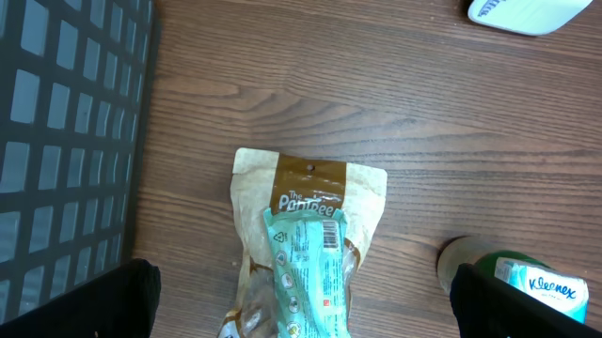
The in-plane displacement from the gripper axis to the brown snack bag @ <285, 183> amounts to 15mm left and 68mm down.
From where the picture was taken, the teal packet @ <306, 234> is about 265mm away.
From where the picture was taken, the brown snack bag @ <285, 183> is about 292mm away.
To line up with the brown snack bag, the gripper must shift left.
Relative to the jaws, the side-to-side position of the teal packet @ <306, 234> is 4mm right.
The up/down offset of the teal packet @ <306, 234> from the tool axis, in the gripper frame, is 95mm down.
